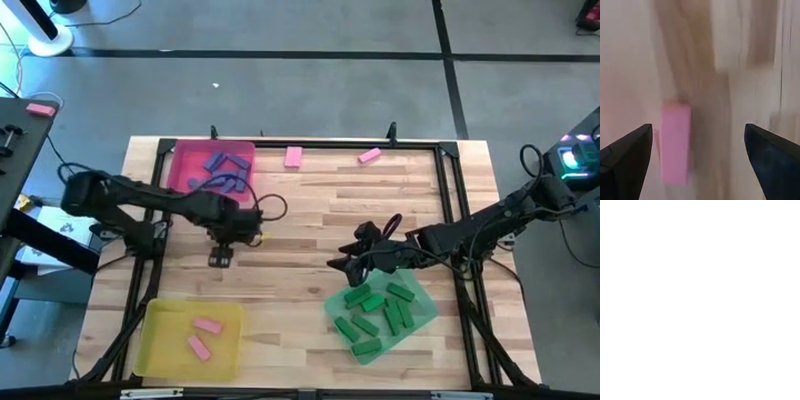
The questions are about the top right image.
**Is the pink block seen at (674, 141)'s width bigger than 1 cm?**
Yes.

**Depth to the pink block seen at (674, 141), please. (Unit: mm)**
147 mm.

